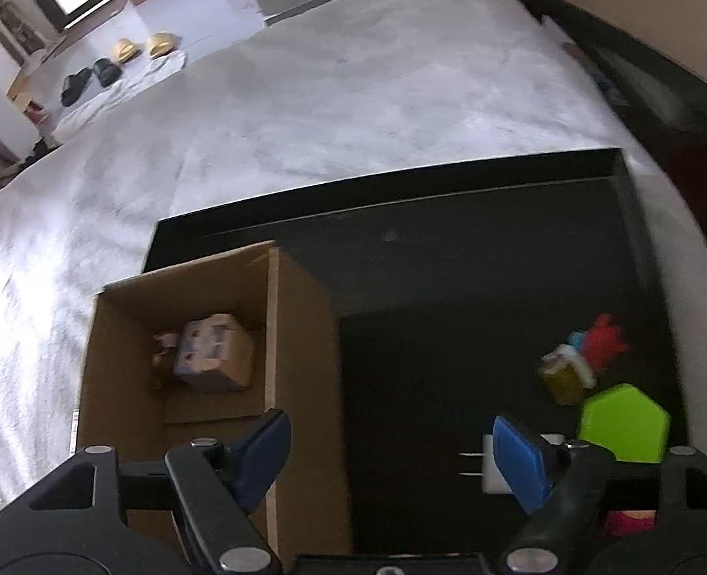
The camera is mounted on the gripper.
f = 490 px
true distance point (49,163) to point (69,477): 756 mm
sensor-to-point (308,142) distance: 457 mm
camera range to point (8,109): 1467 mm
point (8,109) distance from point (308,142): 1756 mm
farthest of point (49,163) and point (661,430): Point (49,163)
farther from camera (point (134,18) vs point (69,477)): Point (134,18)
